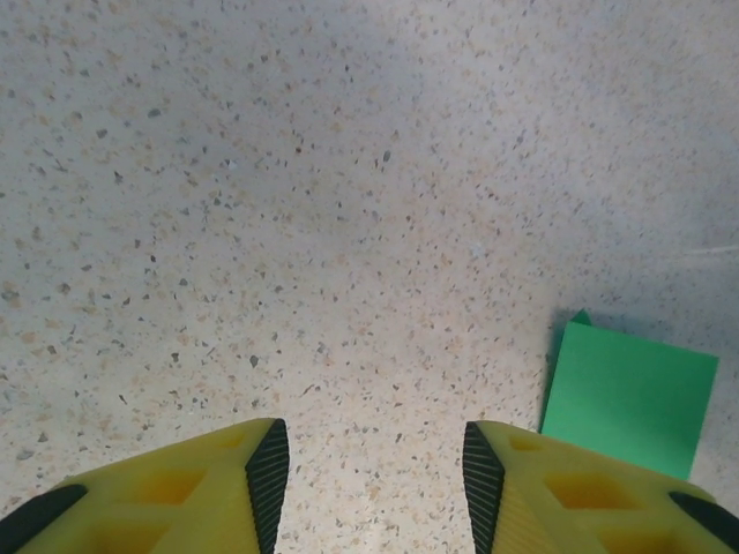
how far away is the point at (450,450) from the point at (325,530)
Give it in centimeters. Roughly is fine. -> 7 cm
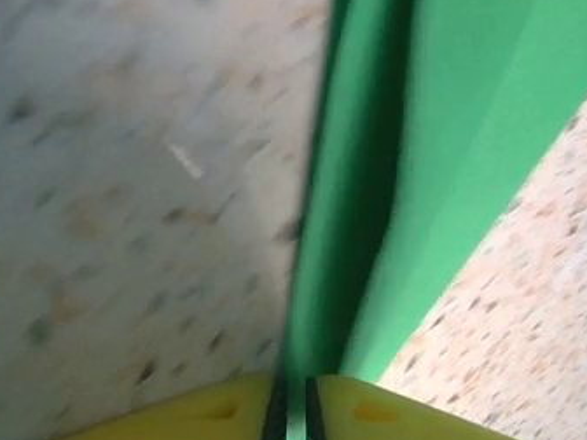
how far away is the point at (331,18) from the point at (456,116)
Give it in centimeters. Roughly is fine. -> 3 cm
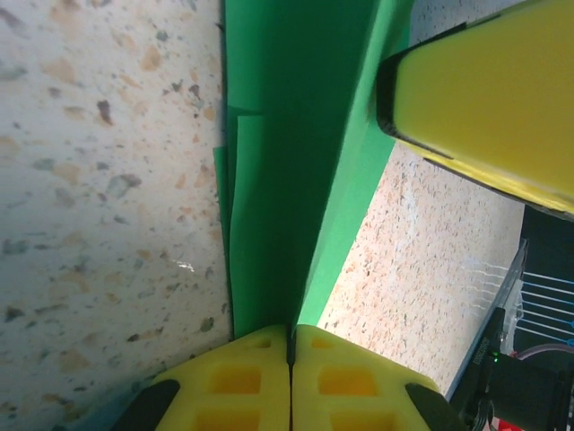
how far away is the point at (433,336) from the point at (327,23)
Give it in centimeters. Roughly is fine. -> 22 cm
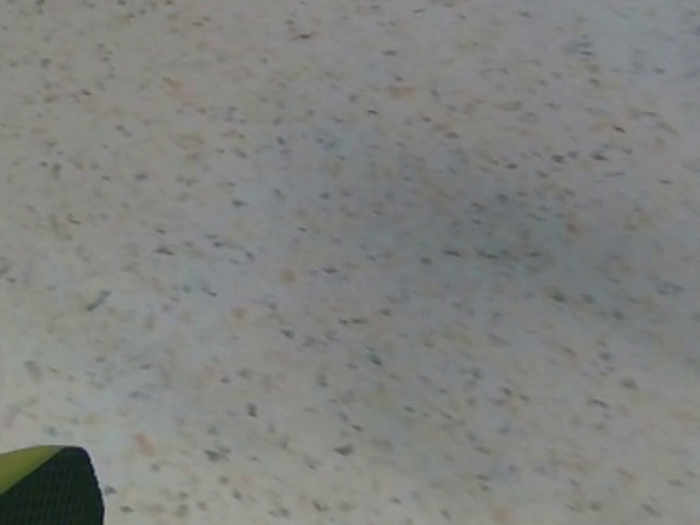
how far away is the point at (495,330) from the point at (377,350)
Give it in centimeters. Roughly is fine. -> 3 cm
